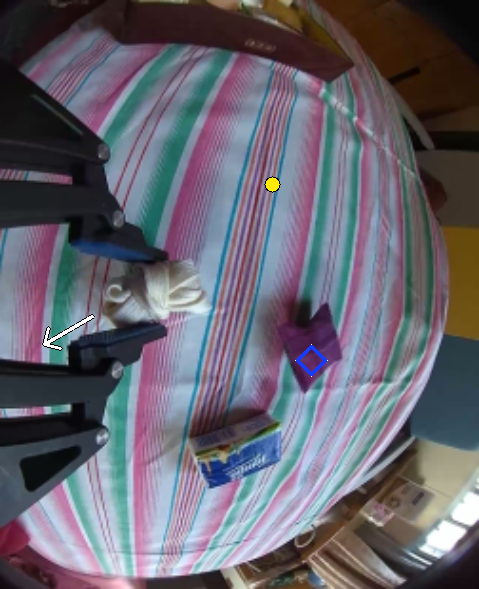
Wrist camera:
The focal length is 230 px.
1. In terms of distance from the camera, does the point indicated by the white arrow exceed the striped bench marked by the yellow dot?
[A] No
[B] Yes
A
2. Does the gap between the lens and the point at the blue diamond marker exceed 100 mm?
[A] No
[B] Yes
B
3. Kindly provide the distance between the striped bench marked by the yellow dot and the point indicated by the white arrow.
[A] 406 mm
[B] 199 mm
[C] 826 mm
B
